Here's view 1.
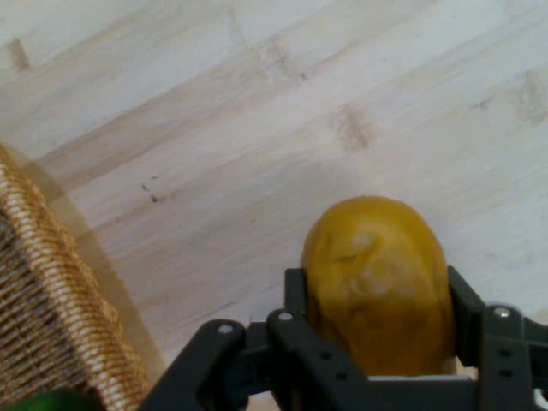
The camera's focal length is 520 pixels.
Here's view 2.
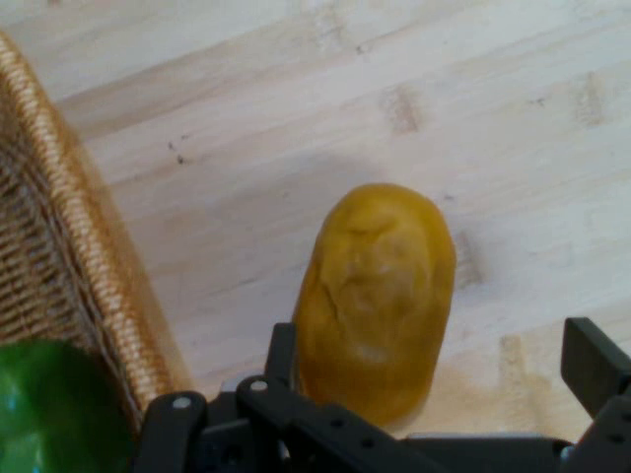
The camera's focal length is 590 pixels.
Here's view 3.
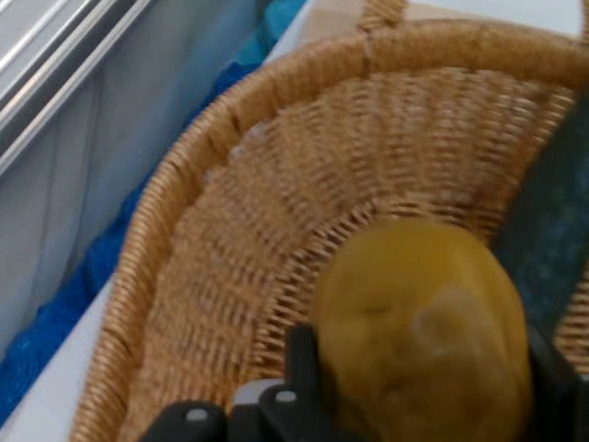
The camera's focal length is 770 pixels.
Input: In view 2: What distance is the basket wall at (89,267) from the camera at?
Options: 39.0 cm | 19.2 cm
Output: 19.2 cm
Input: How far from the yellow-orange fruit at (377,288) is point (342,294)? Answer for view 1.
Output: 1.1 cm
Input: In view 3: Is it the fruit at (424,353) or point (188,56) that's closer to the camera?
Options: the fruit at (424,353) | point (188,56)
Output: the fruit at (424,353)
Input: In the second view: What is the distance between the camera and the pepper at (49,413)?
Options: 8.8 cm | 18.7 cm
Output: 18.7 cm
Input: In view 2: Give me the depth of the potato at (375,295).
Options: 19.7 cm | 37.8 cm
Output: 19.7 cm
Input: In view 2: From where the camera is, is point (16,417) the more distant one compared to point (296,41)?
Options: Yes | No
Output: No
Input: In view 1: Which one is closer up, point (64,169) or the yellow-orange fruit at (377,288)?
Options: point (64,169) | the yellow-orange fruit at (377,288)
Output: the yellow-orange fruit at (377,288)
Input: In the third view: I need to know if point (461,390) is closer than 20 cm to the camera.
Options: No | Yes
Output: Yes
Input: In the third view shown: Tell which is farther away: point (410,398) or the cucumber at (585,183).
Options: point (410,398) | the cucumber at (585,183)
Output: the cucumber at (585,183)
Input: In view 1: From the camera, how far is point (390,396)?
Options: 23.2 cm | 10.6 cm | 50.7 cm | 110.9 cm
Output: 10.6 cm
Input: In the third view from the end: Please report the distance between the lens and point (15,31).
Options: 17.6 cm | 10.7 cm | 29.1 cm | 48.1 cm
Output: 29.1 cm
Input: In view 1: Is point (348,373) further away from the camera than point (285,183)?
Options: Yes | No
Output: No
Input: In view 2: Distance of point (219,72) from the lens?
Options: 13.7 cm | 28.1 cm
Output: 28.1 cm
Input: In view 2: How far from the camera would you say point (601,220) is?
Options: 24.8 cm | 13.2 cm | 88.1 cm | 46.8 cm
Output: 24.8 cm
